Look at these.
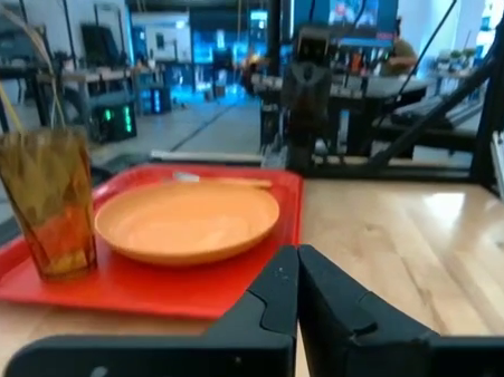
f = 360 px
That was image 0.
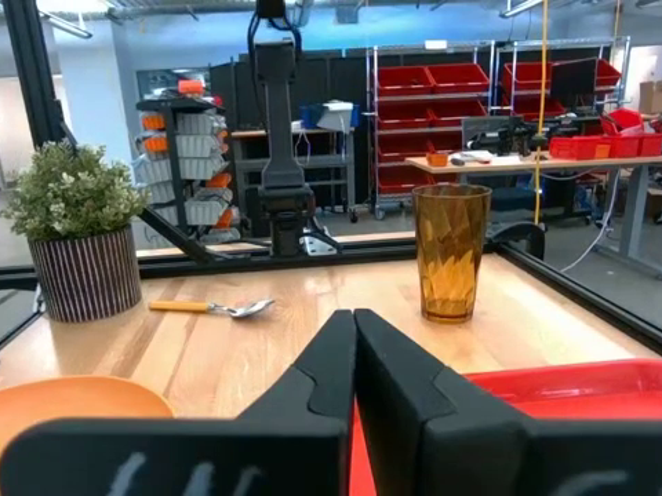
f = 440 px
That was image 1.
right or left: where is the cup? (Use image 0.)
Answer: left
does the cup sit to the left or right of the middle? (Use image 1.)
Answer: right
